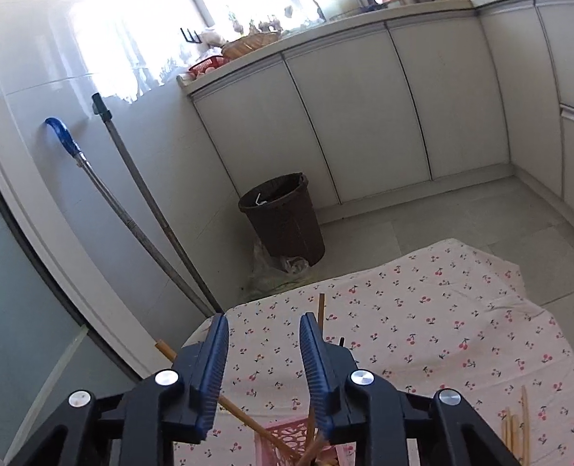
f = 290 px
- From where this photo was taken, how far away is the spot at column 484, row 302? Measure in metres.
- Estimated at 0.348 metres.
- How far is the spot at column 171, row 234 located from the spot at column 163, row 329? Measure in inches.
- About 8.9 inches, straight-line.
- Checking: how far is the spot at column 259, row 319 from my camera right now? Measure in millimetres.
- Approximately 521 millimetres.
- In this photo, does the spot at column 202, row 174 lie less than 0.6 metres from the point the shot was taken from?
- No
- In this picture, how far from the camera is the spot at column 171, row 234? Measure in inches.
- Depth: 25.4 inches.
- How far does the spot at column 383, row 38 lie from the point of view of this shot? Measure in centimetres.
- It's roughly 84.4 centimetres from the lens.
